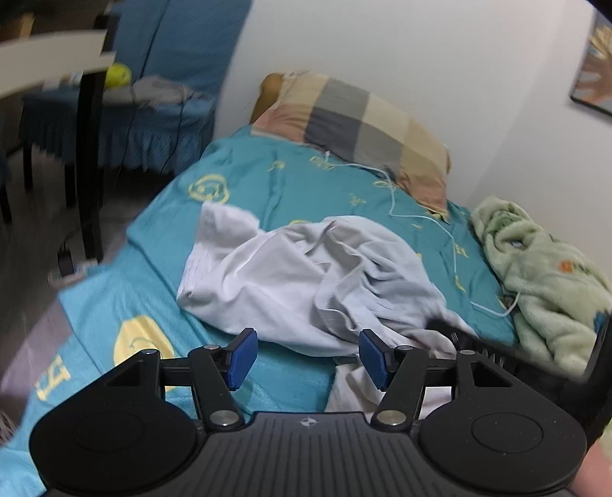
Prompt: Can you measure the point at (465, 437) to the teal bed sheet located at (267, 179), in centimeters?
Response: 54.8 centimeters

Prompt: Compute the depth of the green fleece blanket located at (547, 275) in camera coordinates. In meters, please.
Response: 0.455 meters

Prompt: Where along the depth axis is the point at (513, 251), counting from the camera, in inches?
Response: 25.4 inches

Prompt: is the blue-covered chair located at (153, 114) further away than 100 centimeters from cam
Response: No

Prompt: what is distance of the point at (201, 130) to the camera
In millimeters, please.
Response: 809 millimeters

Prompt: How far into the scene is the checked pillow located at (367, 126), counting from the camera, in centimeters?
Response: 86.8 centimeters

